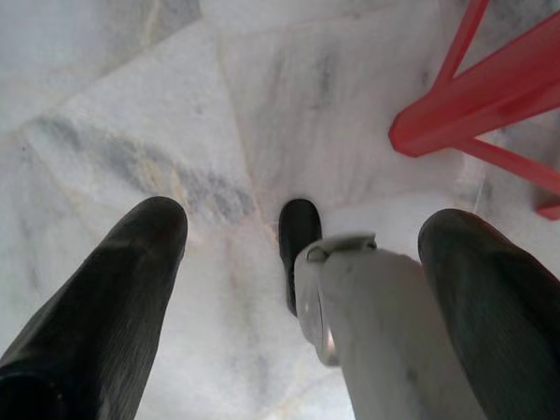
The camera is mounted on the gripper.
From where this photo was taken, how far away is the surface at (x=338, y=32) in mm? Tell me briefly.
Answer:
It's 639 millimeters away.
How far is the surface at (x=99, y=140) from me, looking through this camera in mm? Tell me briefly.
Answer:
It's about 619 millimeters away.
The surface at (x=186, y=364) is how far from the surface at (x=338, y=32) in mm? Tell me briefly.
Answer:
It comes to 616 millimeters.
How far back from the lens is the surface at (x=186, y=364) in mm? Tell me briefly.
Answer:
624 millimeters or so.
